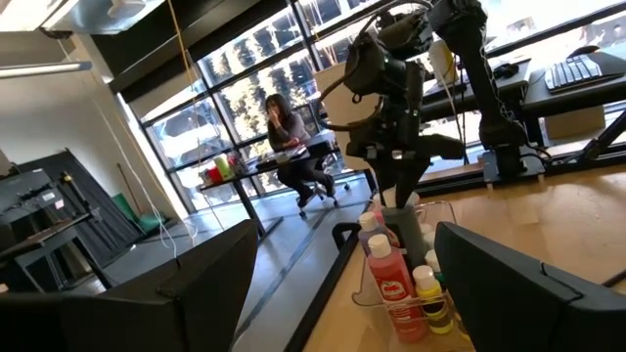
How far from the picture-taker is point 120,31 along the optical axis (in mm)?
3833

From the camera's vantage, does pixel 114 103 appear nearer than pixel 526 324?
No

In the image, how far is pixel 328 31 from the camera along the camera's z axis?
3370 mm

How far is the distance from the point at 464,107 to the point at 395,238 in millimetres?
877

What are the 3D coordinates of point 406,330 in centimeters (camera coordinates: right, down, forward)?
(13.0, 21.7, 45.3)

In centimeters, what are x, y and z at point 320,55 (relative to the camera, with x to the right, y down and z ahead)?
(4.7, -136.7, 348.5)

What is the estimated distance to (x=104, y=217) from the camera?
4.364 metres

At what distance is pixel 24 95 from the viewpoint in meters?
3.906

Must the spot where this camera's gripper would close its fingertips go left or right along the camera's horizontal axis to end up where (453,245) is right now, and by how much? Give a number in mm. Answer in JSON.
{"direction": "right", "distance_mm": 31}

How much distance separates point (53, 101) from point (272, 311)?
13.683 feet

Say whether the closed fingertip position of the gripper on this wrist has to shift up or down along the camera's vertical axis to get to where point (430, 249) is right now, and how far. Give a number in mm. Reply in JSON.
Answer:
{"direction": "down", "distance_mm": 90}

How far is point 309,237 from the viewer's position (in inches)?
115.92

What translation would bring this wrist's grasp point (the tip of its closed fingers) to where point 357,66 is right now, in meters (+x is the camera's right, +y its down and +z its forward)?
(0.045, -0.170, 0.312)

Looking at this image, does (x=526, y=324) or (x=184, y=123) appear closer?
(x=526, y=324)

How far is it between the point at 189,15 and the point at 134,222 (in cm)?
306.5

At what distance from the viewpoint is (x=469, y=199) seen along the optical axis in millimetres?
769

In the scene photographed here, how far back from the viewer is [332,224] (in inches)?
118.41

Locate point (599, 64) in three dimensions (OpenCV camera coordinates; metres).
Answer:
(0.958, -0.390, 1.062)

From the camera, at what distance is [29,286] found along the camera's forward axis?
96.99 inches

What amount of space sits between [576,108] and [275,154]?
6.565 ft

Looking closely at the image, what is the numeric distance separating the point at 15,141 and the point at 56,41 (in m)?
1.330

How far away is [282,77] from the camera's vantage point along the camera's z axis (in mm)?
3723

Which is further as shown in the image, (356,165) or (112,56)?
(112,56)

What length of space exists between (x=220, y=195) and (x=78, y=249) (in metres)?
1.907

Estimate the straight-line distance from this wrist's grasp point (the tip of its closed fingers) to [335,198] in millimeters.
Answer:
3371

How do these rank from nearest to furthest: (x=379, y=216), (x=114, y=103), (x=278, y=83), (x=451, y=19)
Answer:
(x=379, y=216)
(x=451, y=19)
(x=278, y=83)
(x=114, y=103)

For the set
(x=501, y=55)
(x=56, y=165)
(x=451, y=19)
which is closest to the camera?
(x=451, y=19)
